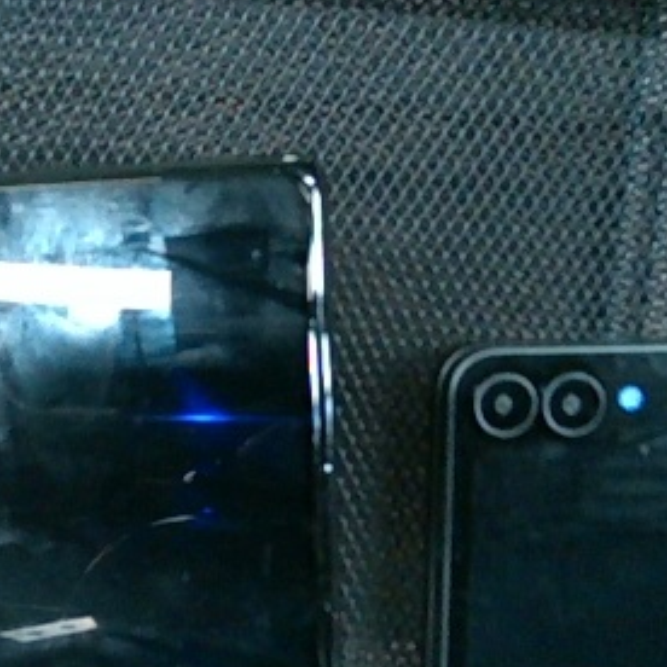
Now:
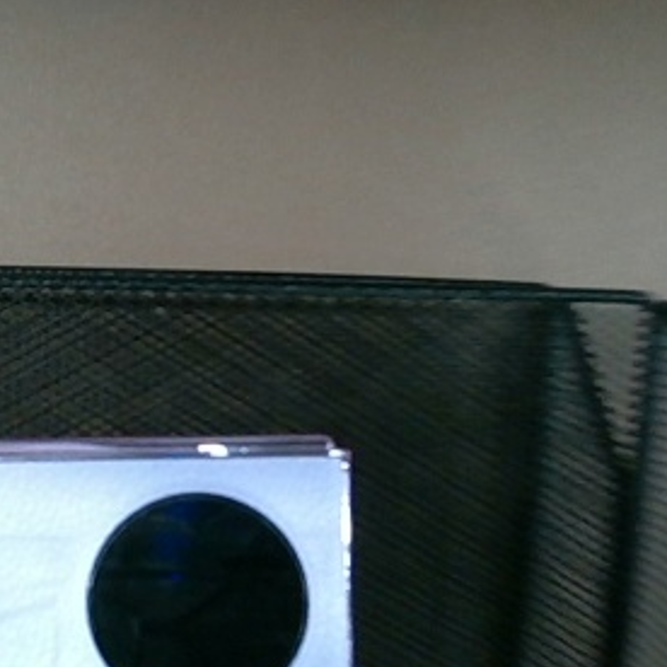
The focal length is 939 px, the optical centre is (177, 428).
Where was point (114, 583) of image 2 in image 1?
moved
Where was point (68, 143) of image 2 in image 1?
out of view
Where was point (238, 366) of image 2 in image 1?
out of view
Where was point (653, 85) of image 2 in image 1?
out of view
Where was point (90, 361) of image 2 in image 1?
out of view
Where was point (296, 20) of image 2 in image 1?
out of view
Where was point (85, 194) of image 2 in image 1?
out of view
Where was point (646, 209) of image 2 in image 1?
out of view
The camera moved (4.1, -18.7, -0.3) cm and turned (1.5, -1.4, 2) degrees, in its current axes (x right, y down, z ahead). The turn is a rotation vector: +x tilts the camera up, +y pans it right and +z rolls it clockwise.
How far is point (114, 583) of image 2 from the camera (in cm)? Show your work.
Same point in image 1: it moved, so can't triangulate
Depth ~ 13.4 cm
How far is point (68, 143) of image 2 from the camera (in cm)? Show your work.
Same point in image 1: out of view, so can't triangulate
Depth ~ 27.2 cm
